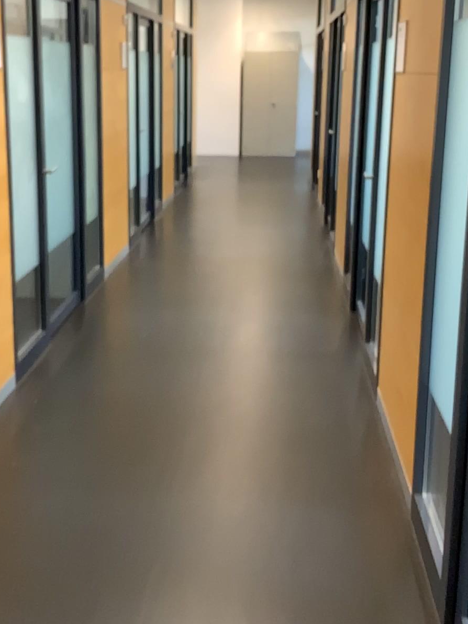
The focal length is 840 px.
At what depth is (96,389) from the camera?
4197 mm

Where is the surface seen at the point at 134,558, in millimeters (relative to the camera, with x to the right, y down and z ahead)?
(-324, 799, 2829)

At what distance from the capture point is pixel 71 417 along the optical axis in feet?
12.7

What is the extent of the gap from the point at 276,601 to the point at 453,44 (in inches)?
72.3

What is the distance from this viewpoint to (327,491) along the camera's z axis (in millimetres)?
3294

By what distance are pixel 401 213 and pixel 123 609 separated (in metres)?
1.97

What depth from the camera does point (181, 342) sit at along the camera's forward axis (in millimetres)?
4912

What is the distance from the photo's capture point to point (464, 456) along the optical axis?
93.2 inches

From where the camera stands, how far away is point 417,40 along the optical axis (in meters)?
3.34

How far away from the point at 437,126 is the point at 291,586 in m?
1.60

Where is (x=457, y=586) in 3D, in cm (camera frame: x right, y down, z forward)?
(62, 76, 246)

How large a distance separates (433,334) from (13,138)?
96.6 inches

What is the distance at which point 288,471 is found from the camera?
3.43 metres

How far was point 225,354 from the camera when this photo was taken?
4746 mm

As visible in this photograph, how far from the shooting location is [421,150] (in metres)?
3.34

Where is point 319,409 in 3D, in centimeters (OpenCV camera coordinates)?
(40, 45, 405)
